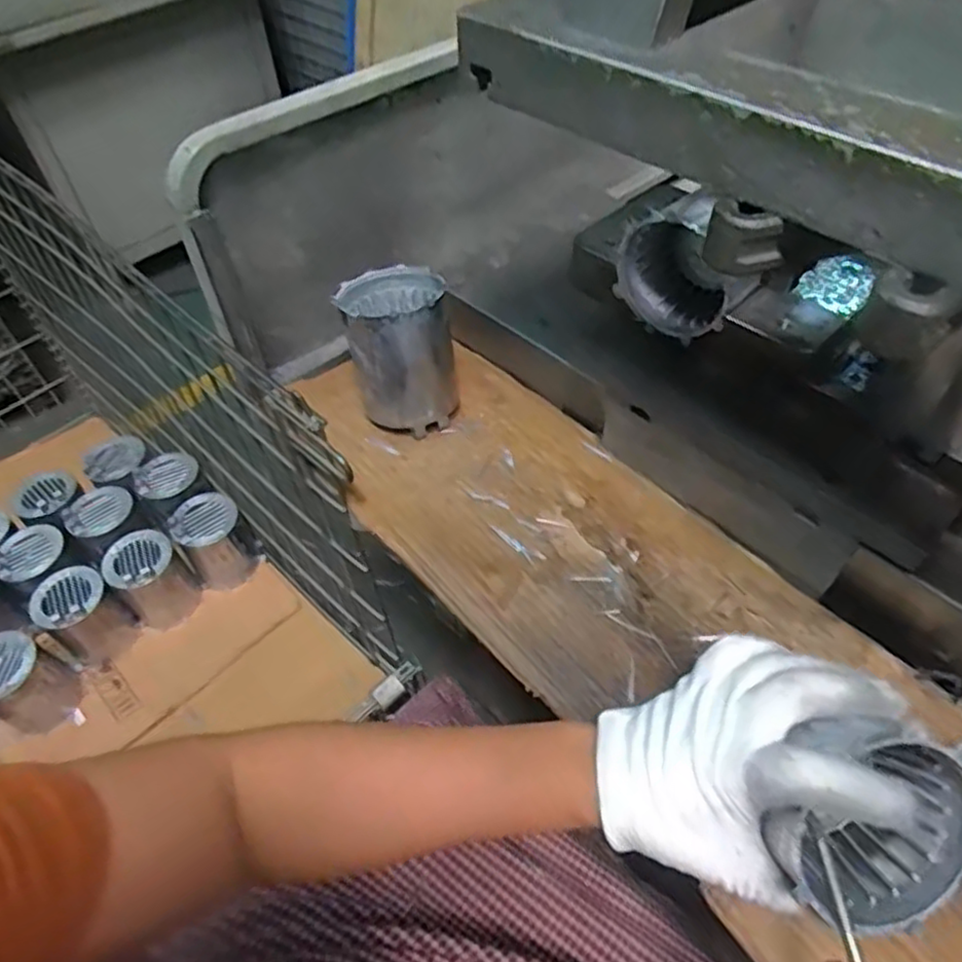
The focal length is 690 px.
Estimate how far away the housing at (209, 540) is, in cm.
98.4
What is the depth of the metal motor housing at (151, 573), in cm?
94.3
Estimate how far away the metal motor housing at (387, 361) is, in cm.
61.7
